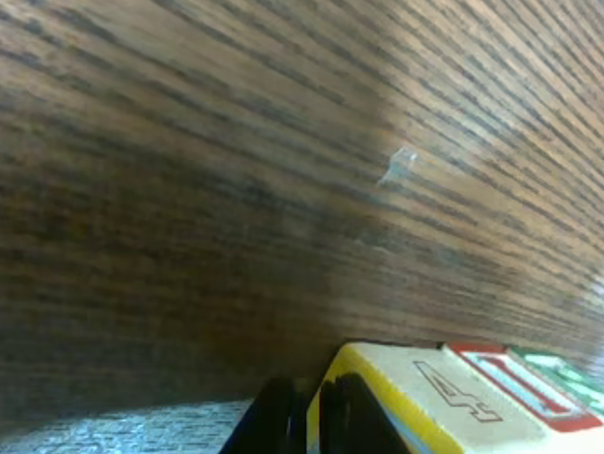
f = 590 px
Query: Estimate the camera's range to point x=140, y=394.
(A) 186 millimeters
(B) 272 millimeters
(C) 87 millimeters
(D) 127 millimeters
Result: C
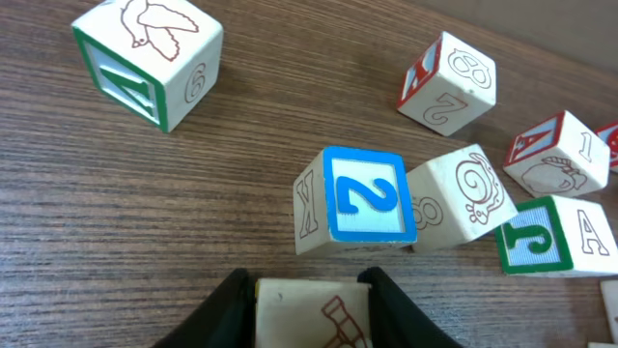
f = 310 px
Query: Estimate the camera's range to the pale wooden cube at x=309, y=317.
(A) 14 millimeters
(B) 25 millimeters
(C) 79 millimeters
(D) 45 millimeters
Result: C
